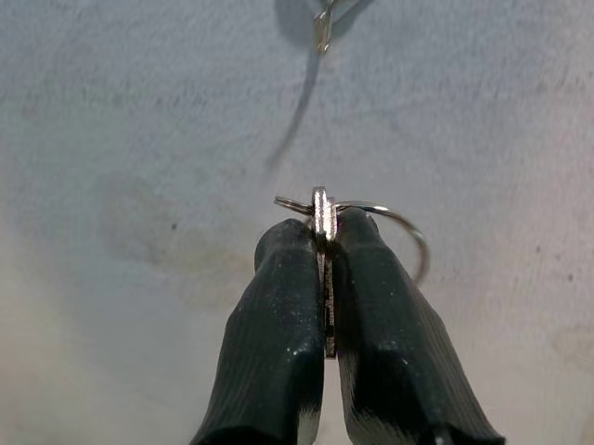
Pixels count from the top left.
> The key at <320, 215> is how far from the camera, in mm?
The key at <320, 215> sits about 95 millimetres away.
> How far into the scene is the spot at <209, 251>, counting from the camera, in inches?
8.4 inches.
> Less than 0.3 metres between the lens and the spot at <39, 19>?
yes
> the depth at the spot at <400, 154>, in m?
0.169 metres from the camera.
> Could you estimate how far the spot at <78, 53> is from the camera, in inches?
7.0 inches.
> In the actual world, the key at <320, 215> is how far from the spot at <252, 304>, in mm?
Around 37 millimetres.
